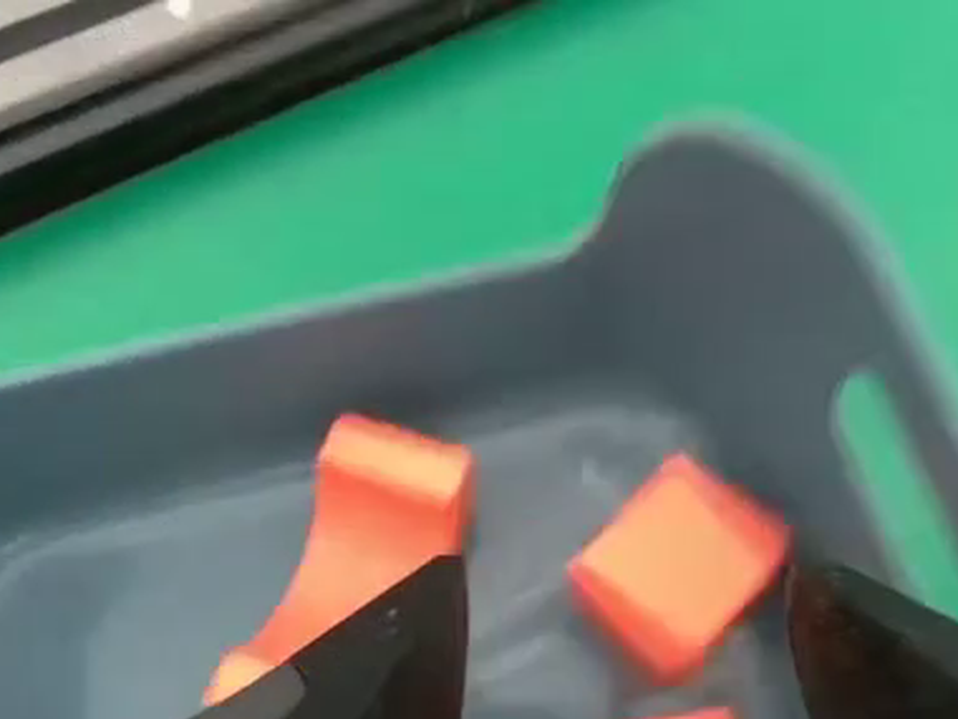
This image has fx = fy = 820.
Please say if the grey tray at pixel (792, 278) is on the left or right of the tool.
Answer:
Right.
Along the gripper's forward direction, how far do the fingertips have left to the grey tray at pixel (792, 278)?
Answer:
47 mm.
tell me up or down in the wrist image to point at the grey tray at pixel (792, 278)
Answer:
Up.
